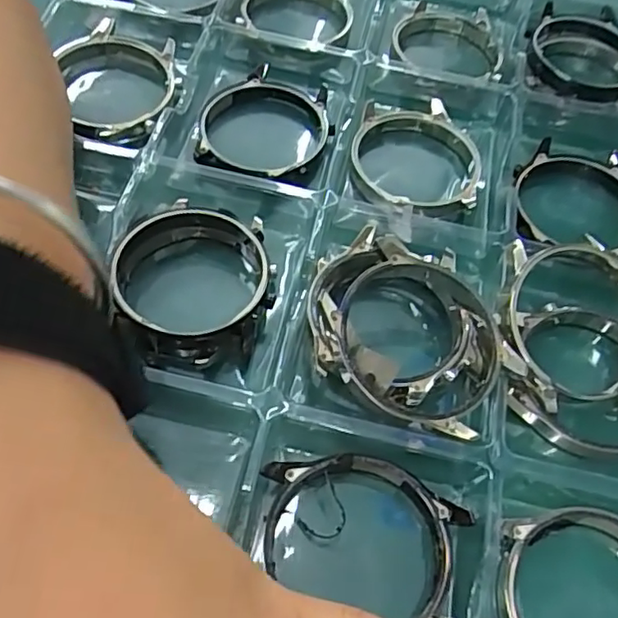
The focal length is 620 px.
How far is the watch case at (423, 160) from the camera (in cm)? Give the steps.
Endpoints: (350, 154), (479, 154)
True span ≈ 4.7 cm
Apparent span = 479 − 350 = 129 px
Depth = focal length × true span ÷ apparent span = 620 × 4.7 ÷ 129 = 22.6 cm
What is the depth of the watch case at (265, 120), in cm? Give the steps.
Endpoints: (198, 127), (335, 127)
True span ≈ 4.9 cm
Apparent span = 335 − 198 = 137 px
Depth = focal length × true span ÷ apparent span = 620 × 4.9 ÷ 137 = 22.2 cm
